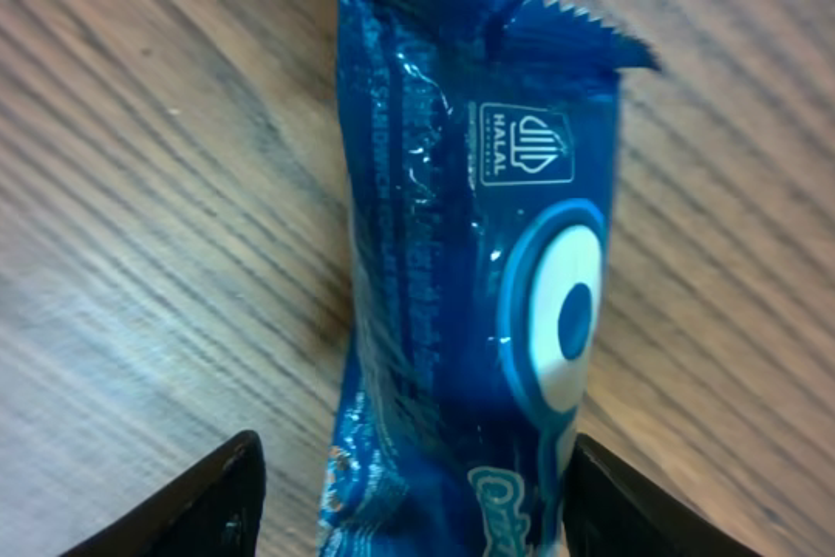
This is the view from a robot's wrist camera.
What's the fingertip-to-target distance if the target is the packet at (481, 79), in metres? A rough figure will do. 0.07 metres
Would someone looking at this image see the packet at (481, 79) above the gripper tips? yes
